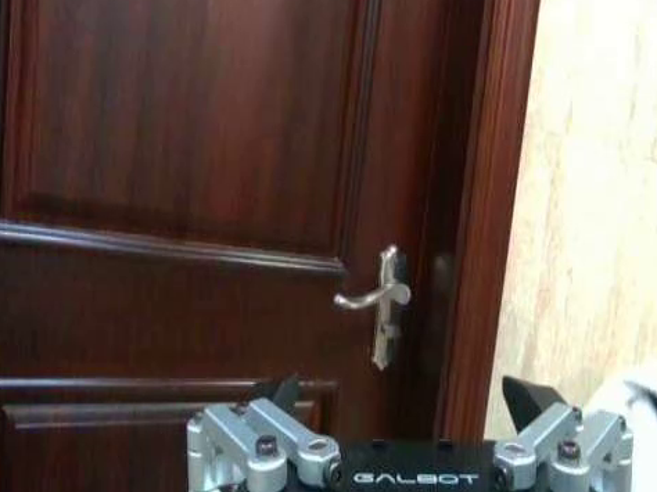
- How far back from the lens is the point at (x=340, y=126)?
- ~664 millimeters
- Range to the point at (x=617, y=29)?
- ~670 millimeters
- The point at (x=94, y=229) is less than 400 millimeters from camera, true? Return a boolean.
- false
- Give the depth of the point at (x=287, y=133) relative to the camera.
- ~647 millimeters
